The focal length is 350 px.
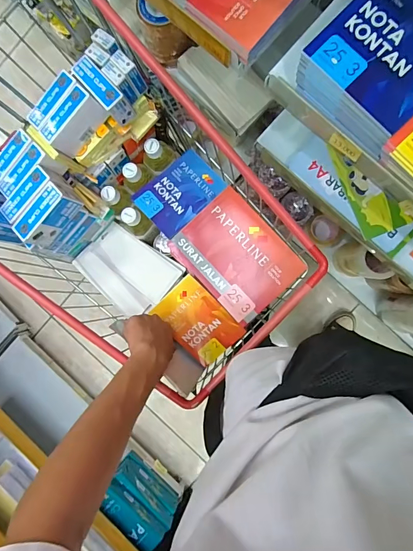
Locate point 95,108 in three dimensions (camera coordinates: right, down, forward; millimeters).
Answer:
(-180, -271, 562)

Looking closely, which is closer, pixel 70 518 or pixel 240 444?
pixel 70 518

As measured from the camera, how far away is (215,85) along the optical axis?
790mm

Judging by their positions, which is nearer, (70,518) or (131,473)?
(70,518)

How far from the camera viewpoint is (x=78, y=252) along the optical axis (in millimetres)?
726

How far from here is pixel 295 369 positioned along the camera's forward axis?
42.4 centimetres

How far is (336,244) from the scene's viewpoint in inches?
44.21

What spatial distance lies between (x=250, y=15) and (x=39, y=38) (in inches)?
54.56

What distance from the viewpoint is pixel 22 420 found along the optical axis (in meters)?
1.28

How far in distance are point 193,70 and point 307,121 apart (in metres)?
0.37

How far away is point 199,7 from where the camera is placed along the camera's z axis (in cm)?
49.9

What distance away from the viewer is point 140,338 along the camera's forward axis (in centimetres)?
50.1

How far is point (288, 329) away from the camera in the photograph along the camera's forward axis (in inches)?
49.95

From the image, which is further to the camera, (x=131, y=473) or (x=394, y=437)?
(x=131, y=473)

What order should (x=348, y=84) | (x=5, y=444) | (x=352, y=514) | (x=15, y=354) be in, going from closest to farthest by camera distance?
(x=352, y=514)
(x=348, y=84)
(x=5, y=444)
(x=15, y=354)

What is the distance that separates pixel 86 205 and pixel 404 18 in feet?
1.78

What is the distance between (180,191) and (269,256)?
0.684 feet

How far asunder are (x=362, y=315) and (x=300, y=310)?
0.813 ft

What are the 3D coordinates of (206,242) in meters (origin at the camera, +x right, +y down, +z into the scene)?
(0.001, -0.061, 0.654)

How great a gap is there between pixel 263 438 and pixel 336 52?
1.536 feet

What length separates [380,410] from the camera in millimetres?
355

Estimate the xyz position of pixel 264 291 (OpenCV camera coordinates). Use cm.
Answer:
(10.4, 2.9, 63.8)

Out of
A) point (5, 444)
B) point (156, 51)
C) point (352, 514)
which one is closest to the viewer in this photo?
point (352, 514)
